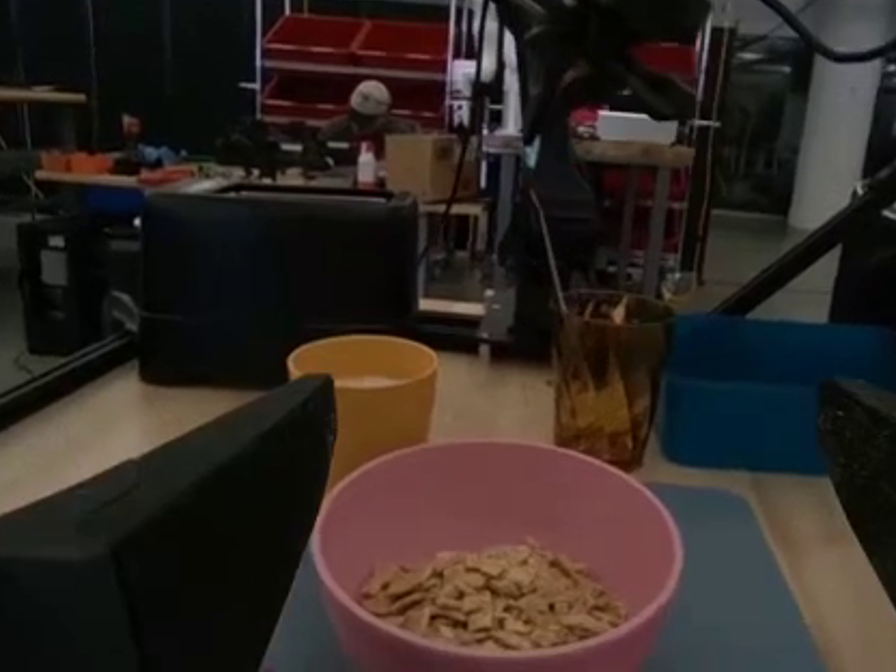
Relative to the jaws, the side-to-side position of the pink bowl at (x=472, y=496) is 3.9 centimetres to the left.
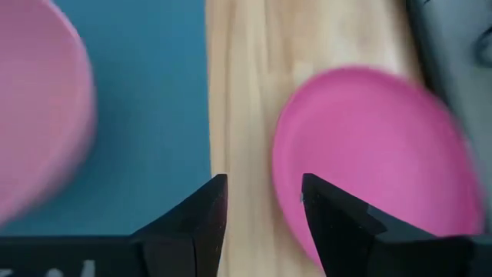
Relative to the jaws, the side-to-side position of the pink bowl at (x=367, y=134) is 10.8 centimetres to the right.
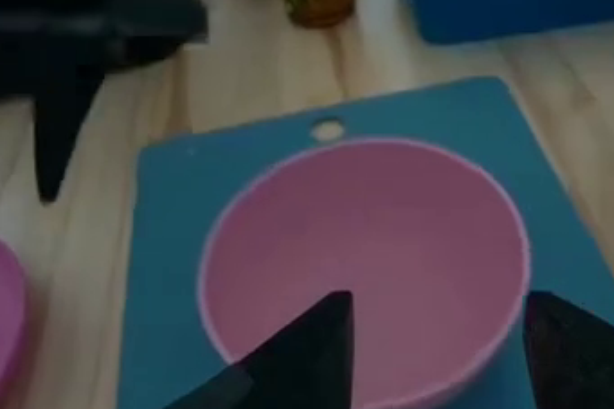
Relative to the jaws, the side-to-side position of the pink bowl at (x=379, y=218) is 2.1 centimetres to the left.
